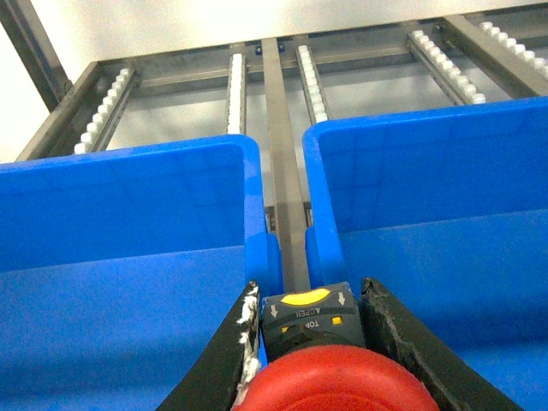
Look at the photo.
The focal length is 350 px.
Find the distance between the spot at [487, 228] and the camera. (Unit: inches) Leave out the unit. 16.5
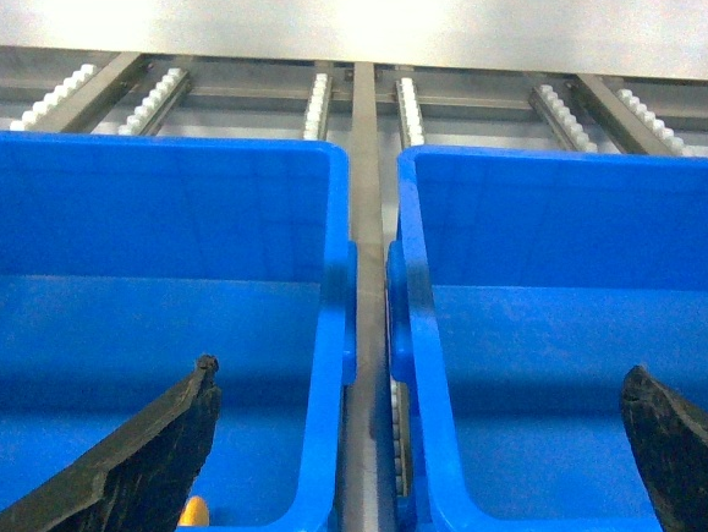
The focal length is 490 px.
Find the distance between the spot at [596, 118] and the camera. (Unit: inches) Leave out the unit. 36.0
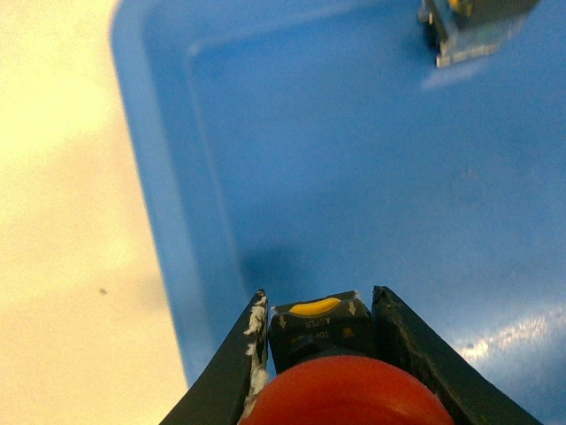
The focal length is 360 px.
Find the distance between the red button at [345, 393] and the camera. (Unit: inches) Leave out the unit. 2.3
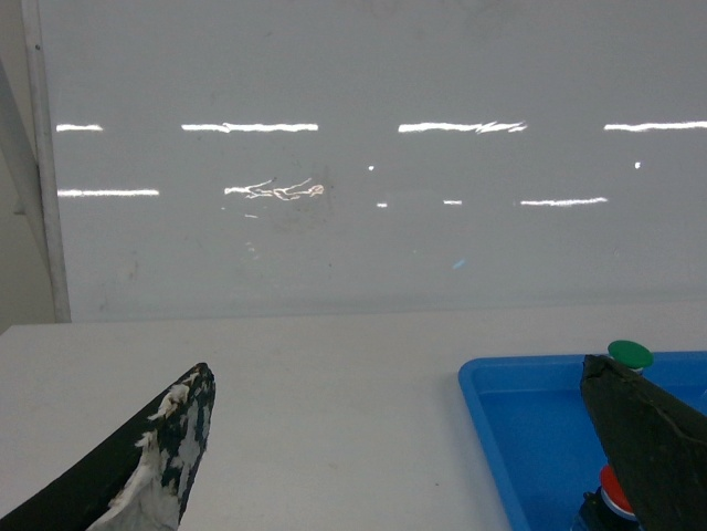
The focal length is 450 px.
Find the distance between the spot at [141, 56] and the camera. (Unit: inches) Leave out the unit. 21.6
